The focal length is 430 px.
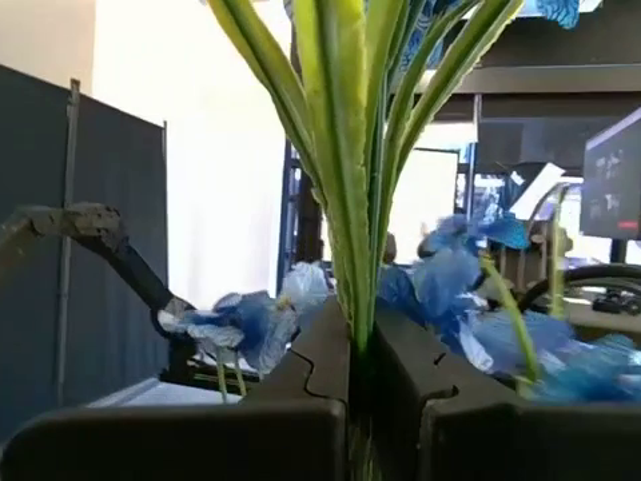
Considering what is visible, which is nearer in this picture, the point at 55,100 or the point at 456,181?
the point at 55,100

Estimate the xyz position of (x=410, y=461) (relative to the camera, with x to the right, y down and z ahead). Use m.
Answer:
(0.014, 0.034, 0.066)

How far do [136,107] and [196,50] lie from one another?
856 mm

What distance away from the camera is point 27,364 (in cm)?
202.8

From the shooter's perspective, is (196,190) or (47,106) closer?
(47,106)

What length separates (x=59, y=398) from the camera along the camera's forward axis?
7.324 ft

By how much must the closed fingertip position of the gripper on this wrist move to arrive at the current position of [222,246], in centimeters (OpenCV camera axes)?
(-82.1, 3.0, 347.7)

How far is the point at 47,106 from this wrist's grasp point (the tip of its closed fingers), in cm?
232.5

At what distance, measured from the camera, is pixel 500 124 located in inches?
130.86

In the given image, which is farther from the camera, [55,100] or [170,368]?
[55,100]

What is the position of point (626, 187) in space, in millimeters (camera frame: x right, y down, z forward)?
(750, -129, 1049)

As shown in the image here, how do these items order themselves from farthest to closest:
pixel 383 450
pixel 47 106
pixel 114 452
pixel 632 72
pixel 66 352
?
1. pixel 632 72
2. pixel 66 352
3. pixel 47 106
4. pixel 383 450
5. pixel 114 452

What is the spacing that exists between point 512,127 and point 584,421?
3688mm

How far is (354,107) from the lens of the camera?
3.27 inches

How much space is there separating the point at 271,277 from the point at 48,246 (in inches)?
70.30

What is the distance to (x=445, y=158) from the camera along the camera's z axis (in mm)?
3333

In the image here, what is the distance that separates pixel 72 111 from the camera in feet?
6.90

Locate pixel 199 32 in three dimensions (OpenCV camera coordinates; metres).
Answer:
(-0.951, -1.636, 3.389)

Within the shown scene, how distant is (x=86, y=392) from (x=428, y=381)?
281.5cm

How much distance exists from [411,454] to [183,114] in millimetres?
3620

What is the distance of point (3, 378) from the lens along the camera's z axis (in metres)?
1.92

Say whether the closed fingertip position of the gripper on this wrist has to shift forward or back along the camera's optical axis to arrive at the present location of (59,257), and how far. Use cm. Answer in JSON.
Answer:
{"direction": "forward", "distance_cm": 203.6}

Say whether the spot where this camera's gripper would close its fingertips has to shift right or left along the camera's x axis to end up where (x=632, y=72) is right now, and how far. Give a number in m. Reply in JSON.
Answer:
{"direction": "right", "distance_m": 2.304}

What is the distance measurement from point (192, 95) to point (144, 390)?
7.390 ft

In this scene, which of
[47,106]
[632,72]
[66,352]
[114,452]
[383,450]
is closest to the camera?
[114,452]

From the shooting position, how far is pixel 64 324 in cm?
220.6

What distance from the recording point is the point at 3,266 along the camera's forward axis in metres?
0.53
